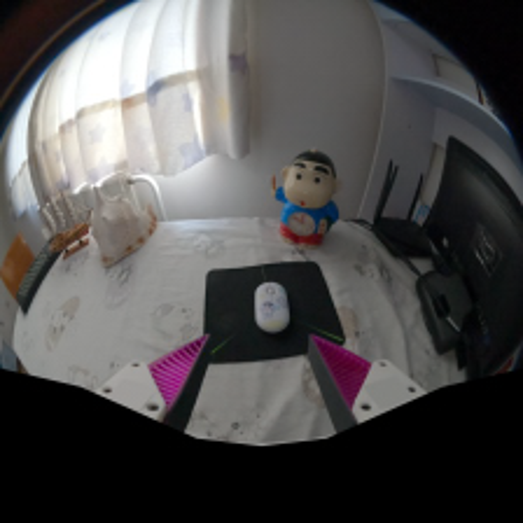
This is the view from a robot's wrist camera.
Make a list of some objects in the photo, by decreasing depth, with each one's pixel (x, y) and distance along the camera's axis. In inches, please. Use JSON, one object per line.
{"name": "white cloth bag", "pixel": [117, 227], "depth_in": 16.0}
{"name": "cartoon boy figurine", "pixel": [309, 187], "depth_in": 14.6}
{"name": "black mouse pad", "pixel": [229, 323], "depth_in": 13.9}
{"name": "white computer mouse", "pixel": [272, 314], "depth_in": 13.3}

